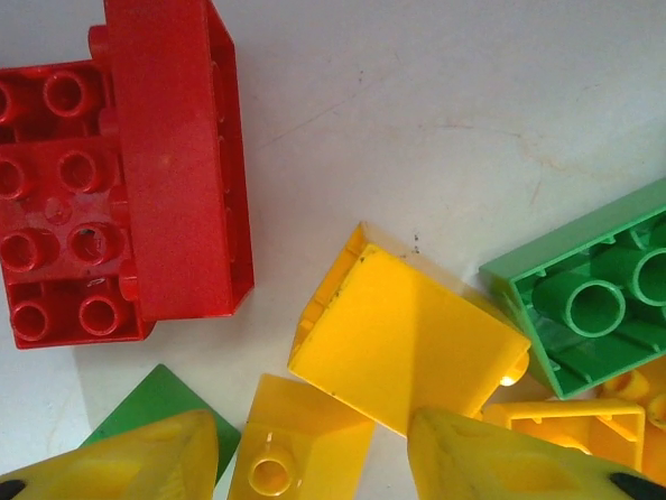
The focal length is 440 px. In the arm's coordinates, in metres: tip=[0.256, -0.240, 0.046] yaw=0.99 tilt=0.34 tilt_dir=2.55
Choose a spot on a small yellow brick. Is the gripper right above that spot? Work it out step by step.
Small yellow brick: pixel (285, 471)
Spot straight below the gripper: (315, 422)
Error right in the image: about -0.007 m
Error up in the image: about -0.009 m
Image right, in the arm's axes = (cos(yaw), sin(yaw)) = (cos(0.99), sin(0.99)) = (0.549, 0.836)
Image up, in the arm's axes = (-sin(yaw), cos(yaw)) = (-0.836, 0.549)
Move = error right * image right + error up * image up = -0.007 * (0.549, 0.836) + (-0.009) * (-0.836, 0.549) = (0.004, -0.011) m
Goal = tip + move = (0.256, -0.240) + (0.004, -0.011) = (0.260, -0.251) m
Distance to move = sqrt(0.004^2 + (-0.011)^2) = 0.012 m
Lined up (within 0.02 m)? 0.012 < 0.02, so yes
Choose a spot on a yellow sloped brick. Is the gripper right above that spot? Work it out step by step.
Yellow sloped brick: pixel (403, 348)
Spot straight below the gripper: (315, 422)
Error right in the image: about 0.018 m
Error up in the image: about 0.019 m
Image right, in the arm's axes = (cos(yaw), sin(yaw)) = (cos(0.99), sin(0.99)) = (0.549, 0.836)
Image up, in the arm's axes = (-sin(yaw), cos(yaw)) = (-0.836, 0.549)
Move = error right * image right + error up * image up = 0.018 * (0.549, 0.836) + 0.019 * (-0.836, 0.549) = (-0.006, 0.025) m
Goal = tip + move = (0.256, -0.240) + (-0.006, 0.025) = (0.250, -0.215) m
Distance to move = sqrt((-0.006)^2 + 0.025^2) = 0.026 m
Lined up (within 0.02 m)? 0.026 >= 0.02, so no
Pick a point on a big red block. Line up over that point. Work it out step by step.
Big red block: pixel (173, 157)
Spot straight below the gripper: (315, 422)
Error right in the image: about -0.026 m
Error up in the image: about 0.057 m
Image right, in the arm's axes = (cos(yaw), sin(yaw)) = (cos(0.99), sin(0.99)) = (0.549, 0.836)
Image up, in the arm's axes = (-sin(yaw), cos(yaw)) = (-0.836, 0.549)
Move = error right * image right + error up * image up = -0.026 * (0.549, 0.836) + 0.057 * (-0.836, 0.549) = (-0.062, 0.010) m
Goal = tip + move = (0.256, -0.240) + (-0.062, 0.010) = (0.194, -0.230) m
Distance to move = sqrt((-0.062)^2 + 0.010^2) = 0.063 m
Lined up before moving (within 0.02 m)? 0.063 >= 0.02, so no
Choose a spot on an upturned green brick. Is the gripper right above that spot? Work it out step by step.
Upturned green brick: pixel (599, 297)
Spot straight below the gripper: (315, 422)
Error right in the image: about 0.065 m
Error up in the image: about 0.026 m
Image right, in the arm's axes = (cos(yaw), sin(yaw)) = (cos(0.99), sin(0.99)) = (0.549, 0.836)
Image up, in the arm's axes = (-sin(yaw), cos(yaw)) = (-0.836, 0.549)
Move = error right * image right + error up * image up = 0.065 * (0.549, 0.836) + 0.026 * (-0.836, 0.549) = (0.014, 0.069) m
Goal = tip + move = (0.256, -0.240) + (0.014, 0.069) = (0.270, -0.171) m
Distance to move = sqrt(0.014^2 + 0.069^2) = 0.070 m
Lined up (within 0.02 m)? 0.070 >= 0.02, so no
